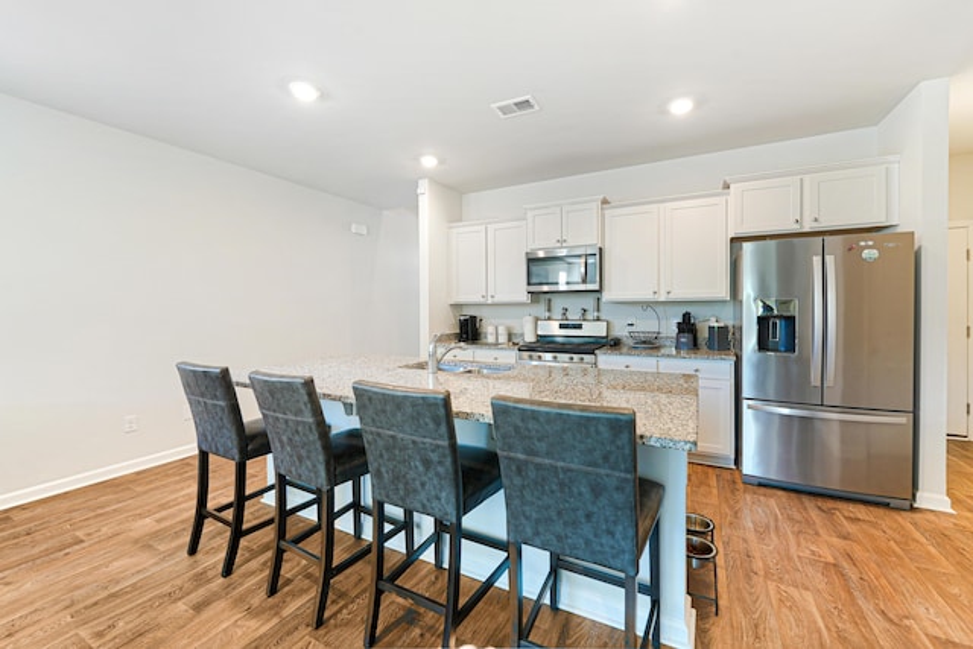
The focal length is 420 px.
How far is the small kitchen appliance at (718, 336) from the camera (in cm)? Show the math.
Endpoints: (718, 321), (718, 351)
Real span: about 25.5 cm
Span in the image = 351 - 321 = 30 px
Distance = focal length * real span / span in the image = 420 * 25.5 / 30 = 357.0 cm
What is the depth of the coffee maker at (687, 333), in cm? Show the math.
Endpoints: (685, 310), (685, 350)
Real span: about 35.2 cm
Span in the image = 350 - 310 = 40 px
Distance = focal length * real span / span in the image = 420 * 35.2 / 40 = 369.6 cm
